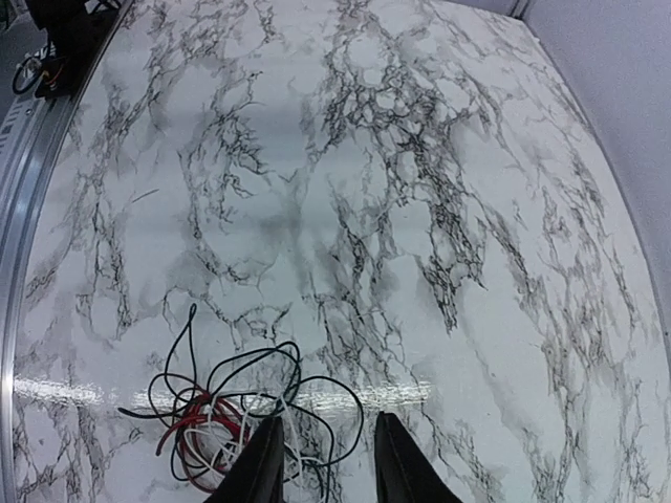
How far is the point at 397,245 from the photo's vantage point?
12.19 inches

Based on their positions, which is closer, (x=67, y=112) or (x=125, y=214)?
(x=125, y=214)

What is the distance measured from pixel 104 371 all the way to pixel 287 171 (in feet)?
0.774

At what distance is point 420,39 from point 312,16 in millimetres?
157

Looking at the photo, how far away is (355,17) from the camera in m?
0.450

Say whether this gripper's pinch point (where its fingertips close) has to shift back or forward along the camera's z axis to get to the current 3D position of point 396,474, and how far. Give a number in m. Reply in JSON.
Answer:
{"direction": "back", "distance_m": 0.022}

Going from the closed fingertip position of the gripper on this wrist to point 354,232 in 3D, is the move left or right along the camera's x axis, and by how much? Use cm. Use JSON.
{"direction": "right", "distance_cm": 2.3}

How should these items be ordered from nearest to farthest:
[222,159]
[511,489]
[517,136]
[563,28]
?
[511,489] → [222,159] → [517,136] → [563,28]

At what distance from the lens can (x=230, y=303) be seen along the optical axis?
0.273 m

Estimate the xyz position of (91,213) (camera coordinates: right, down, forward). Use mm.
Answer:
(-220, -33, 288)

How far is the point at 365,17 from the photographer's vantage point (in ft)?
1.484

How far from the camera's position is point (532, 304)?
30.2 centimetres

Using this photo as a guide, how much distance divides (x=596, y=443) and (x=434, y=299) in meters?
0.234

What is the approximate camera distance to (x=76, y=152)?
31.2cm

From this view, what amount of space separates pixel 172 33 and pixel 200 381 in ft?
1.434

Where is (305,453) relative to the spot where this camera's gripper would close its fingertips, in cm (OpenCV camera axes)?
(-1.7, 9.7, 14.2)

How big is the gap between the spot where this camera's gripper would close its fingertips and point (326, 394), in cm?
17.0

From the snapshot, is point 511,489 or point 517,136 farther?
point 517,136

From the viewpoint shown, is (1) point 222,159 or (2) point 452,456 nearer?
(2) point 452,456

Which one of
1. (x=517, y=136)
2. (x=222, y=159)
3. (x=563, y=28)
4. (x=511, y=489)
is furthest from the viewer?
(x=563, y=28)

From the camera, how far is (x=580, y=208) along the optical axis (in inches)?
14.15

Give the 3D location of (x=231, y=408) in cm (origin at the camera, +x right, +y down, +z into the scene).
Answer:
(-6.9, 11.5, 23.8)

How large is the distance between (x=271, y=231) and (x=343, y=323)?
0.318ft

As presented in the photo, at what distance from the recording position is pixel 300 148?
0.339 metres

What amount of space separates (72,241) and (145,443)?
0.188m

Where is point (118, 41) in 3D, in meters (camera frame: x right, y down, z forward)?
(-0.290, -0.290, 0.390)

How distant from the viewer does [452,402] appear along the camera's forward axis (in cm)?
26.0
